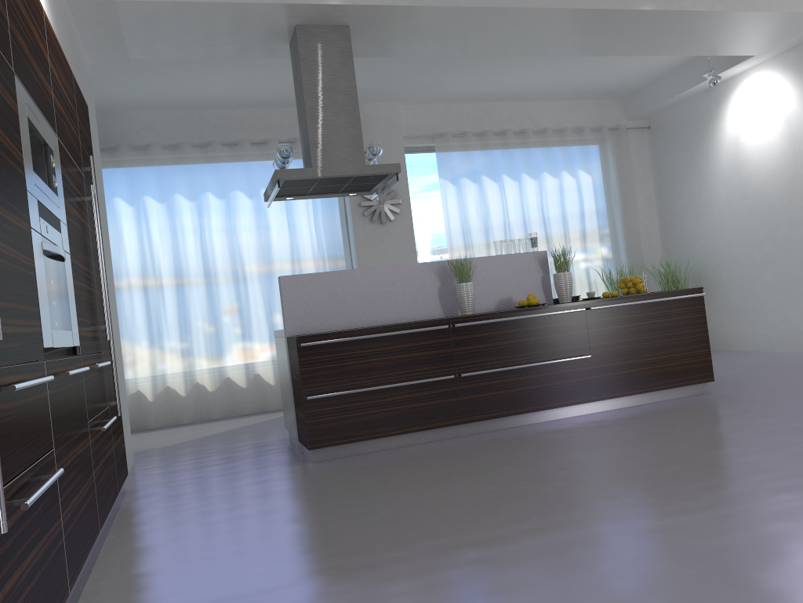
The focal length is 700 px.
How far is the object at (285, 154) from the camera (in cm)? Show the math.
Edges: (283, 143), (283, 168)
Actual size ≈ 19.9 cm
Apparent size = 168 - 143 = 25 px
Distance = focal length * actual size / apparent size = 700 * 19.9 / 25 = 557.2 cm
